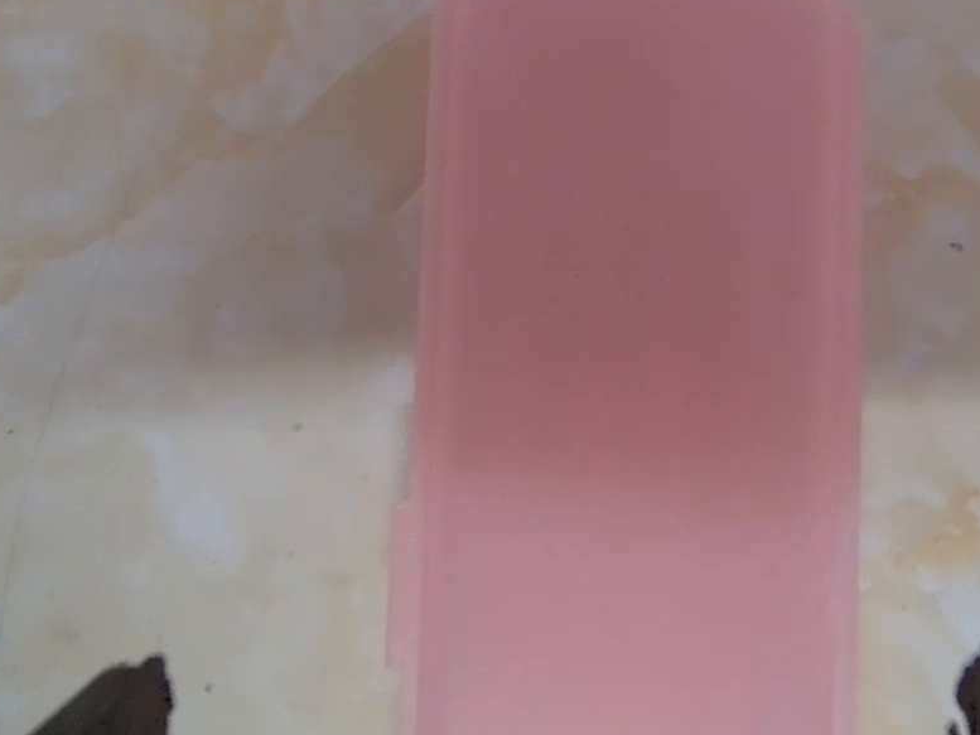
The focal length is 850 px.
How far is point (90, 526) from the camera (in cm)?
15.9
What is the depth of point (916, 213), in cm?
16.4
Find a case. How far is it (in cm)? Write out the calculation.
Position in the image: (635, 356)
Edge pixels: (409, 457), (859, 469)
Size in the image = √((859 - 409)² + (469 - 457)²) = 450 px
Physical size ≈ 8.5 cm
Depth = focal length · physical size / size in the image = 850 · 8.5 / 450 = 16.1 cm
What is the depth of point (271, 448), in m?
0.161
